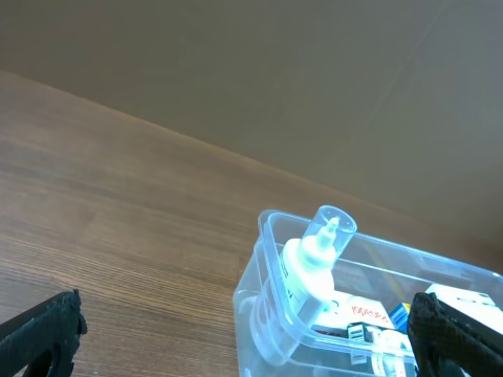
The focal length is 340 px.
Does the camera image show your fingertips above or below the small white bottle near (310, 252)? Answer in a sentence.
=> In the camera image, the fingertips are below the small white bottle near (310, 252).
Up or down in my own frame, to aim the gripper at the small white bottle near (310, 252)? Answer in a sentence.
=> In the end effector's frame, pointing straight at the small white bottle near (310, 252) requires the gripper to move down.
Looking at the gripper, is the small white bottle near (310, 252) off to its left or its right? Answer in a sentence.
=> Measured against the claw, the small white bottle near (310, 252) lies right.
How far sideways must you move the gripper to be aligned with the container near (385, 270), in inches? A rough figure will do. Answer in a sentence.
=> The left-right offset of the container near (385, 270) with respect to the end effector is 6 inches to the right.
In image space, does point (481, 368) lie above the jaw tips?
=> No.
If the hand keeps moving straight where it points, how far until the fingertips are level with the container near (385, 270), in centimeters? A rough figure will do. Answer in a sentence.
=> Looking down the gripper's axis, the fingertips are behind the container near (385, 270) by 22 centimeters.
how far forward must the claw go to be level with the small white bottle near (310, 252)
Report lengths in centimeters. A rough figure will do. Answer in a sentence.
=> In the gripper's forward direction, the gap from the tips to the small white bottle near (310, 252) measures 13 centimeters.
